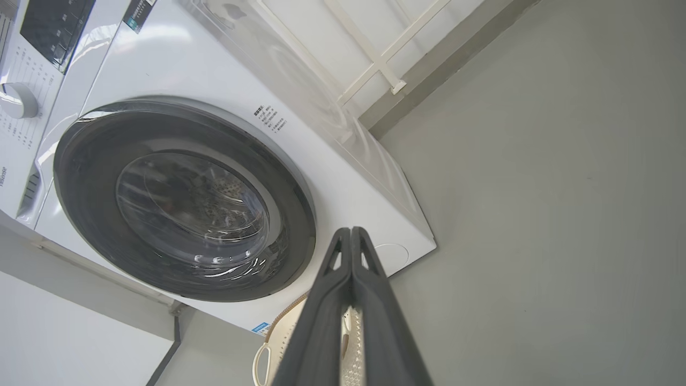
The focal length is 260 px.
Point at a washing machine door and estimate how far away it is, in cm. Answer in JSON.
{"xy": [292, 225], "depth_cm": 47.0}
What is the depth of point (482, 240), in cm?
53.1
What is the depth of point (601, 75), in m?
0.558
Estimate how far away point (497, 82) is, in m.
0.837
